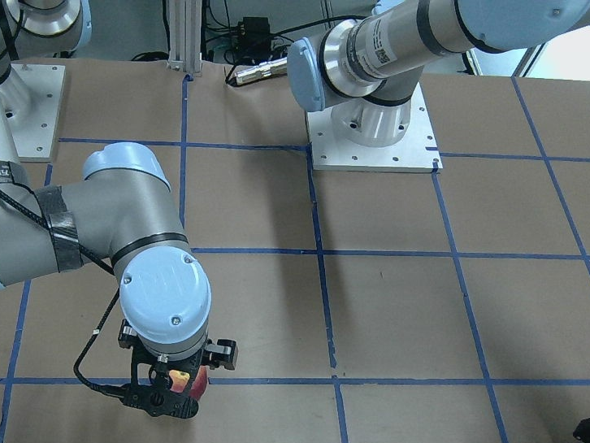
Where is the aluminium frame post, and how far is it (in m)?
(184, 18), 1.092 m
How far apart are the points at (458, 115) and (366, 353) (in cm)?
58.9
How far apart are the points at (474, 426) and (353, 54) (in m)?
0.574
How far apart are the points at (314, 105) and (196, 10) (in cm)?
34.2
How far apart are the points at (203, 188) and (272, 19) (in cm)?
162.7
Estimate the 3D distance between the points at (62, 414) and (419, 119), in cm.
87.9
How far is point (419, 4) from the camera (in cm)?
69.3
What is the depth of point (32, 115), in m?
1.090
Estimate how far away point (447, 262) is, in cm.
98.5
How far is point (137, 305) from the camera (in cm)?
47.3
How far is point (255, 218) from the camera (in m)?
1.011
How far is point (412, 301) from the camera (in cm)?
94.4
